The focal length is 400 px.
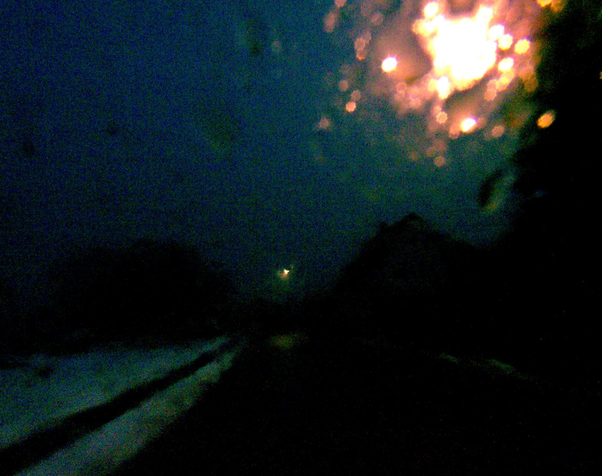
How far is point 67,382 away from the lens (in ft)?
31.9

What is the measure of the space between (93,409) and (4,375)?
46.8 ft

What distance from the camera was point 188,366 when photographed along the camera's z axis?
1233cm

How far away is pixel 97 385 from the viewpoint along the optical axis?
8435 millimetres

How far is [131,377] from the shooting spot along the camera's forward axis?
9.54 metres

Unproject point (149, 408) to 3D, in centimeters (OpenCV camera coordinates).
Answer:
(-289, 296, 638)

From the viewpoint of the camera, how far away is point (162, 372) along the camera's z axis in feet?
34.6

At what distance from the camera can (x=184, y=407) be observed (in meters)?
6.52

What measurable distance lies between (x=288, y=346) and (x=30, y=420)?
17965 millimetres

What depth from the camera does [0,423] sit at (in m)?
5.26

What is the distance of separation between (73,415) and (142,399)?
172 centimetres

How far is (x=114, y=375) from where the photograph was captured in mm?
10225

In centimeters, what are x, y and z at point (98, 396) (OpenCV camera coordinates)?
(-417, 305, 707)

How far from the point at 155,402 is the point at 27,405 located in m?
2.34

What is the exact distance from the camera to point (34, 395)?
8.10 m

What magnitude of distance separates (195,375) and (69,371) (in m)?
6.95

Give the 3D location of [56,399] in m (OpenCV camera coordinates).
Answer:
(-5.04, 3.15, 7.10)
